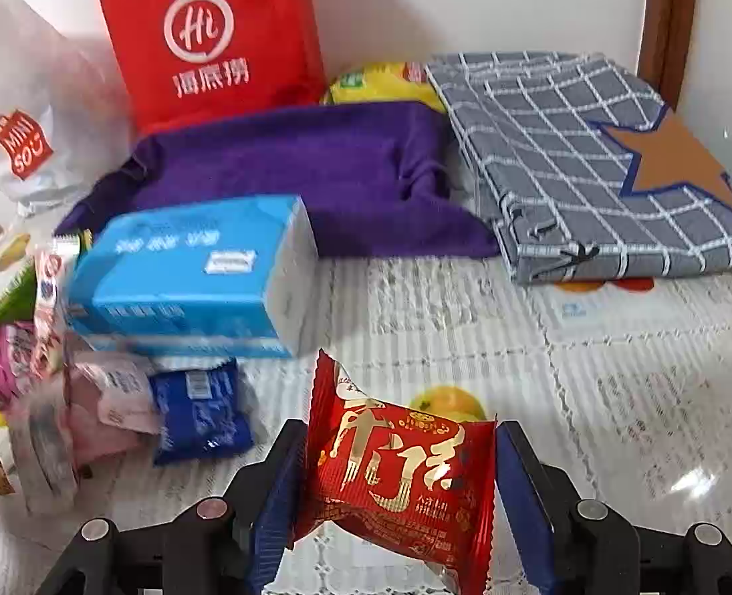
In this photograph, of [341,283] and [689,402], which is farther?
[341,283]

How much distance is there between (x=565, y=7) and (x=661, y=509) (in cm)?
57.8

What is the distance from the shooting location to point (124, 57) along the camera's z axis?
0.357 metres

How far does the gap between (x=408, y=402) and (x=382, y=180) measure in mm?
195

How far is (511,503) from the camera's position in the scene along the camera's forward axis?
0.089 metres

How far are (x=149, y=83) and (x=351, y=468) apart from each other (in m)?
0.484

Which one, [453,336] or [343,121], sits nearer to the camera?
[453,336]

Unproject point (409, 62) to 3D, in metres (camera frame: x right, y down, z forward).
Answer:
(0.048, -0.295, 0.453)

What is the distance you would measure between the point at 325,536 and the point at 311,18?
490 mm

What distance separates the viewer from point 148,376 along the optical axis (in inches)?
8.28

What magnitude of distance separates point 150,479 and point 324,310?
14.3cm

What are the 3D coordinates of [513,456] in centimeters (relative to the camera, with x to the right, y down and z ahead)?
(3.7, 4.0, 9.3)

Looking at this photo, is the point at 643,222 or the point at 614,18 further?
the point at 614,18

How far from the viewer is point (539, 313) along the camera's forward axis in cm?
23.0

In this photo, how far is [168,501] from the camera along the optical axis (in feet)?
0.564

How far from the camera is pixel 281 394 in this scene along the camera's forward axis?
0.213 metres

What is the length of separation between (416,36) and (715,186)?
0.397 m

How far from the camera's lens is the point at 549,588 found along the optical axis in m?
0.056

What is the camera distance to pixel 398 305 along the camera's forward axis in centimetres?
24.8

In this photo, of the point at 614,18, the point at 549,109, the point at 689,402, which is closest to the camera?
the point at 689,402

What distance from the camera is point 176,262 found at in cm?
20.8

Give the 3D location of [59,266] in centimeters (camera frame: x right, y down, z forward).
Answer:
(-17.8, -2.1, 18.9)

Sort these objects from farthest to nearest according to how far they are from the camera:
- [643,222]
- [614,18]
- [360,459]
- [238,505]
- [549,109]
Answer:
[614,18]
[549,109]
[643,222]
[360,459]
[238,505]
